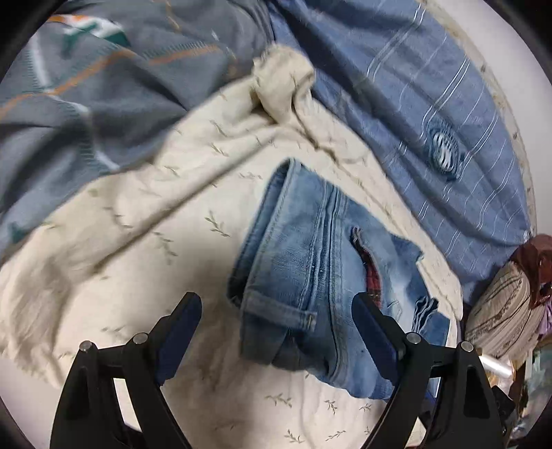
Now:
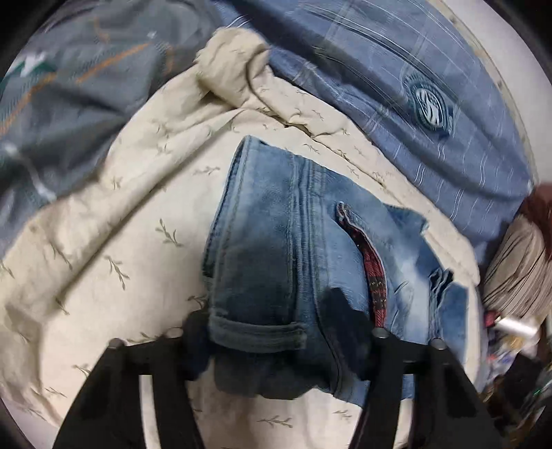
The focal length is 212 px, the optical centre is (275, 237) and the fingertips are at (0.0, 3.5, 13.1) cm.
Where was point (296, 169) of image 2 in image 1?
[326, 194]
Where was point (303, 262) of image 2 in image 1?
[320, 269]
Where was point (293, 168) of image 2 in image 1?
[323, 193]
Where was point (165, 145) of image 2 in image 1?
[221, 147]
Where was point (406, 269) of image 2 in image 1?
[398, 291]
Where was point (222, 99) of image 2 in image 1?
[268, 114]
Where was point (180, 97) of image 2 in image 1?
[235, 104]
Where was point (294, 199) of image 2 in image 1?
[320, 219]
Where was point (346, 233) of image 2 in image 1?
[357, 251]
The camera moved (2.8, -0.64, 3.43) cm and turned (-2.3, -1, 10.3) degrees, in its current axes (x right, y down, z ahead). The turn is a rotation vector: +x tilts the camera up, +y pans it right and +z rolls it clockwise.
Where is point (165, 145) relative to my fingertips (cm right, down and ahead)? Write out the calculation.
In image 1: (221, 147)
Lens distortion: too large to triangulate
Depth by eye ≈ 14.9 cm
Right of the camera ≈ -9.2 cm
Down from the camera ≈ -7.7 cm
Offset = (right, down, depth) - fingertips = (-9.2, -7.7, 14.9) - (0.0, 3.5, 13.1) = (-9.2, -11.2, 1.8) cm
Would closing now pinch that exact spot? no
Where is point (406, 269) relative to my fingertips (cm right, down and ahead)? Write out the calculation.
In image 1: (398, 291)
Lens distortion: too large to triangulate
Depth by eye ≈ 20.8 cm
Right of the camera ≈ 15.0 cm
Down from the camera ≈ 3.7 cm
Offset = (right, down, depth) - fingertips = (15.0, 3.7, 20.8) - (0.0, 3.5, 13.1) = (15.0, 0.2, 7.7) cm
Would closing now pinch that exact spot? no
